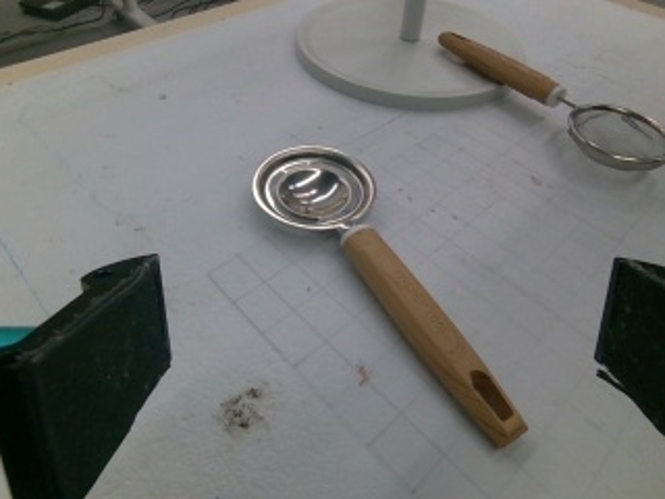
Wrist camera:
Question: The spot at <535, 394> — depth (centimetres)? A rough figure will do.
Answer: 20 centimetres.

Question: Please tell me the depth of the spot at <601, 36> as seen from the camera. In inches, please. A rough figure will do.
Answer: 18 inches.

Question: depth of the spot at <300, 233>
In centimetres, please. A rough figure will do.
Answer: 26 centimetres.

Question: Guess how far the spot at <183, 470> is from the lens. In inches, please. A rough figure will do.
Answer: 7 inches.

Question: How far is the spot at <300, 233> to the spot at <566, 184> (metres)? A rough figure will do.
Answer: 0.19 metres.

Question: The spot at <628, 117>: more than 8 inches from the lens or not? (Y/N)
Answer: Y.

